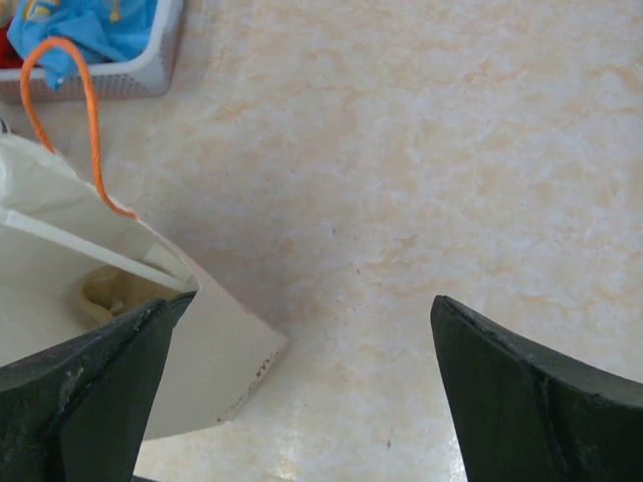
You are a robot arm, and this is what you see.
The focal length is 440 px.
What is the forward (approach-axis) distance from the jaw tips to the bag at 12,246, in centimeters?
15.3

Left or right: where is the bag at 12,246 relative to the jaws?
left

